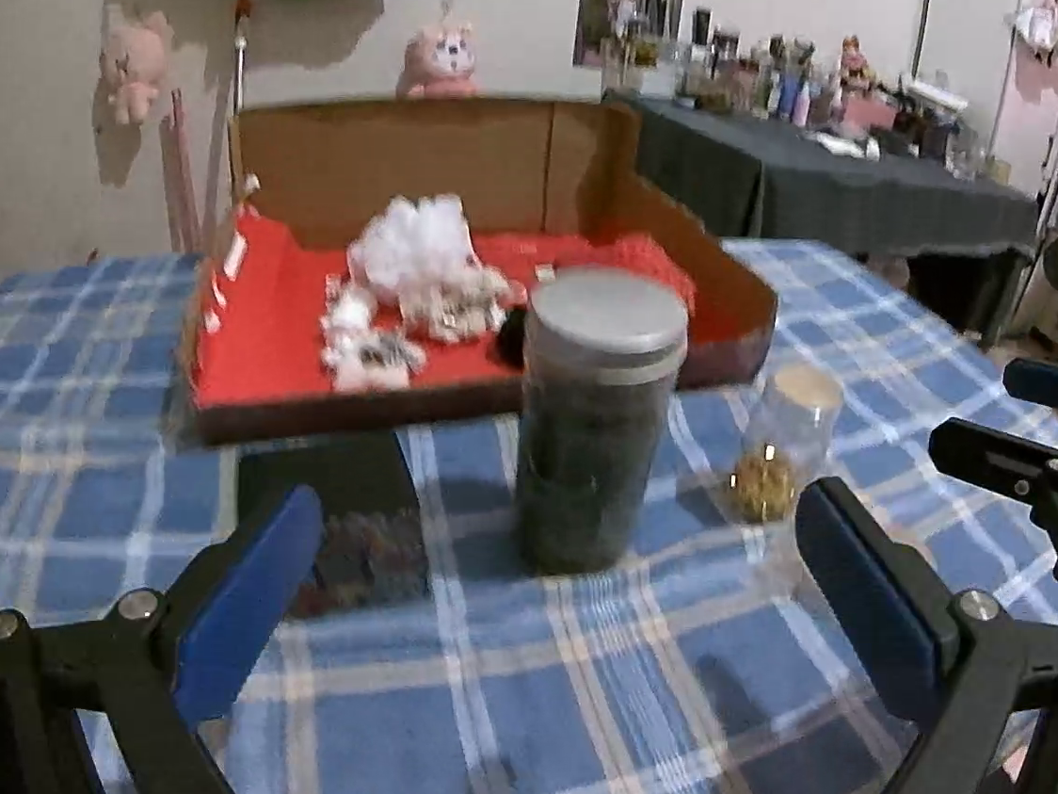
Estimate how far from the lens the tall dark jar is.
Options: 12.7 centimetres | 19.7 centimetres
Answer:
19.7 centimetres
Now determine: the cardboard box @ column 708, row 275 or the black box @ column 359, row 531, which is farther from the camera?
Options: the black box | the cardboard box
Answer:
the cardboard box
Measure the width of the tall dark jar from the image.
Options: 9.9 centimetres | 5.4 centimetres
Answer:
5.4 centimetres
how far is it the black box @ column 359, row 531 to the cardboard box @ column 708, row 275
Options: 63.7 centimetres | 127.3 centimetres | 31.9 centimetres
Answer:
31.9 centimetres
